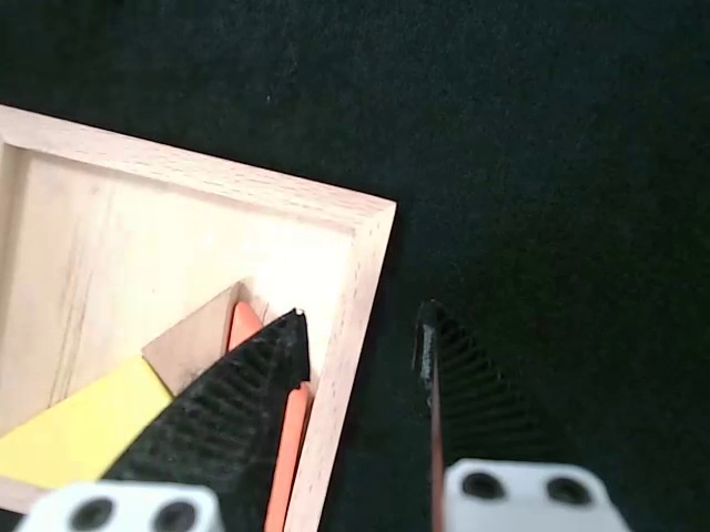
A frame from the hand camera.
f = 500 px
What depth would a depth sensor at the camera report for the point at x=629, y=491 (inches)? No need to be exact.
6
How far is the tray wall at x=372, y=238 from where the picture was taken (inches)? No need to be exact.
6
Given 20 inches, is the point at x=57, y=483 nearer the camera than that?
yes
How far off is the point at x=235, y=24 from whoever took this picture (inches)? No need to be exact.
6
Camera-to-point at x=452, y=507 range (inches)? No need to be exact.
3
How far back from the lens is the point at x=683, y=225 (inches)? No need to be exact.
6
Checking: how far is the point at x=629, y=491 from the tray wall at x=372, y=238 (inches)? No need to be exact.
4
